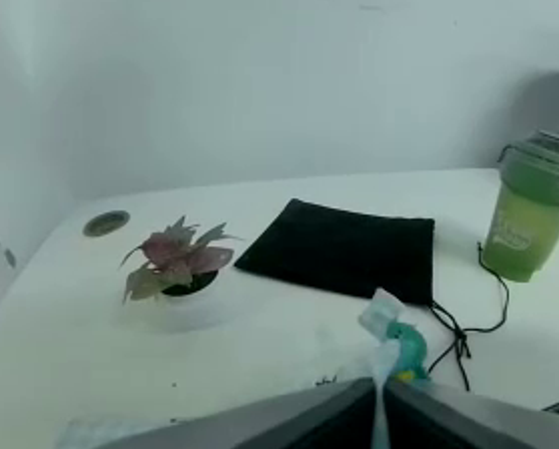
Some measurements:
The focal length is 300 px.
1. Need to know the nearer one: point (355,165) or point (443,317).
Point (443,317)
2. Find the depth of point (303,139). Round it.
21 inches
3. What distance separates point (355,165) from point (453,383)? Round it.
18 inches
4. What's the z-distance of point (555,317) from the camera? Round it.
8 inches
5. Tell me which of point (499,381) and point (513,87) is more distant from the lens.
Point (513,87)
